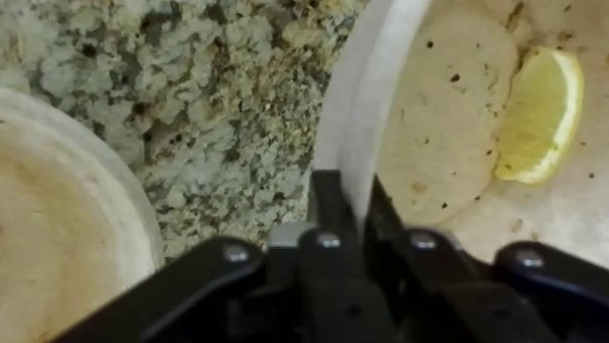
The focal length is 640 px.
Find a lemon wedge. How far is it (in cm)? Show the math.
Location: (546, 94)
Opposite edges: (524, 183), (558, 50)
Size in the image = sqrt((558 - 524)^2 + (183 - 50)^2) = 137 px
Actual size ≈ 5.2 cm
Distance from the camera = focal length * actual size / size in the image = 640 * 5.2 / 137 = 24.3 cm
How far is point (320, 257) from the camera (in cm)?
12.3
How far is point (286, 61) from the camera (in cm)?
33.6
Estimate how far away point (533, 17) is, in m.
0.238
